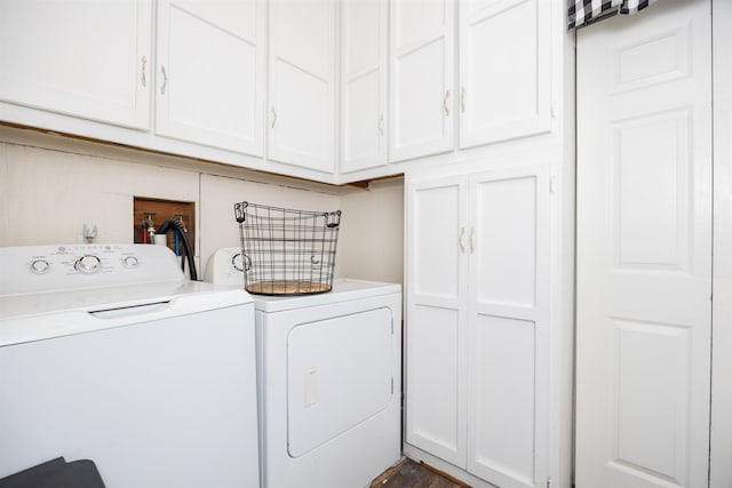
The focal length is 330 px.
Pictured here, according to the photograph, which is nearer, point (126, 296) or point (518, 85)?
point (126, 296)

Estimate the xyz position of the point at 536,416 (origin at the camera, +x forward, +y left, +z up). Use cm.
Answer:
(137, -70, -71)

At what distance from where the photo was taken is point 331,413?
1469 millimetres

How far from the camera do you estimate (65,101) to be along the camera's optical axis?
114 cm

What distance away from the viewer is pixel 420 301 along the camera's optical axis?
174cm

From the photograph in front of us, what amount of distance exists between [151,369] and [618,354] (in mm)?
1760

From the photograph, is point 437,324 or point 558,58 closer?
point 558,58

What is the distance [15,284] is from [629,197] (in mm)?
2296

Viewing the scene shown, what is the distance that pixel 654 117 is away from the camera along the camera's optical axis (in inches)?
53.3

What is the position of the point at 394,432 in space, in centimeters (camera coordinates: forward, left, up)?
(179, -15, -102)

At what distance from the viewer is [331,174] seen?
209cm

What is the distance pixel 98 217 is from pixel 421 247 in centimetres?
151

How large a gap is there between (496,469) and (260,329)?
1208 mm

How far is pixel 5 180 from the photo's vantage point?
128 cm

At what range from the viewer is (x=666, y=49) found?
1333 millimetres

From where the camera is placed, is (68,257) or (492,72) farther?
(492,72)

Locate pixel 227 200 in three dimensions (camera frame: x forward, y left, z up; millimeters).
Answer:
(1920, 804, 251)

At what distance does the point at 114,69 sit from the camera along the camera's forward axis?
4.05 ft

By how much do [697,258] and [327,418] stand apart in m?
1.60

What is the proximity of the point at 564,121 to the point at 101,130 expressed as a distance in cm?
182

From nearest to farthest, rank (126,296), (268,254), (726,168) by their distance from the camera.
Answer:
(126,296) < (726,168) < (268,254)

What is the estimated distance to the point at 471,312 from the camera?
60.8 inches

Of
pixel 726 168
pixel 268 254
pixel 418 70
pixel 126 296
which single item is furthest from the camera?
pixel 268 254
